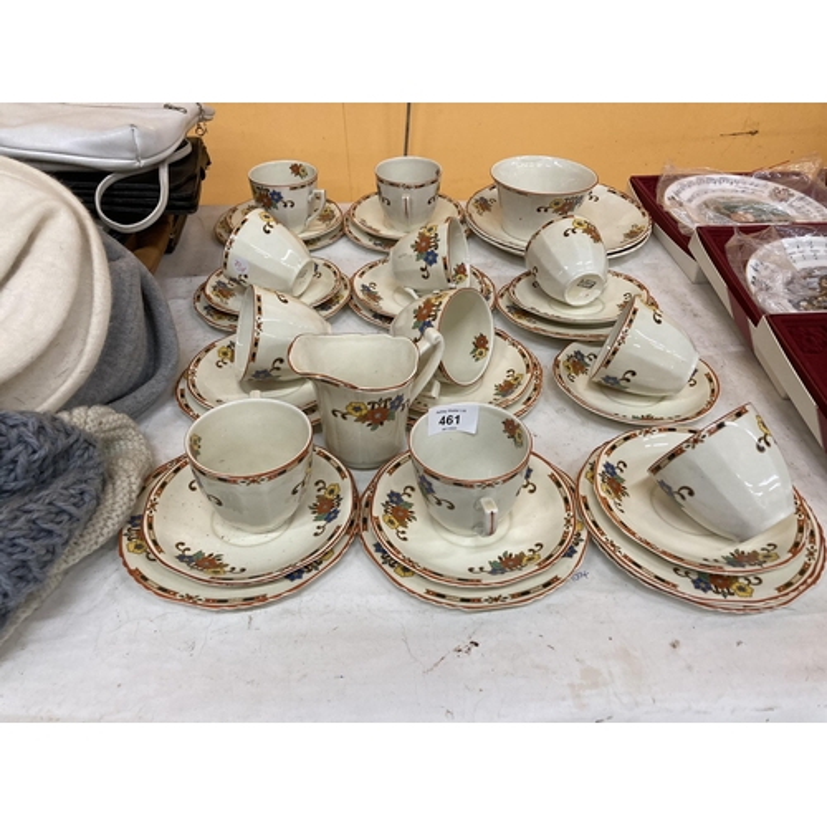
The small teacup seen at x=730, y=477 sits 25.2 inches from the camera.
The distance of the stack of plates seen at x=237, y=556 from the small teacup seen at x=730, y=477 is about 12.9 inches.
The photo places the stack of plates seen at x=237, y=556 at a depth of 25.7 inches.
In camera coordinates, the surface at x=27, y=505 has a depth of 23.9 inches.
The camera is separated from the surface at x=541, y=245 by 34.6 inches.
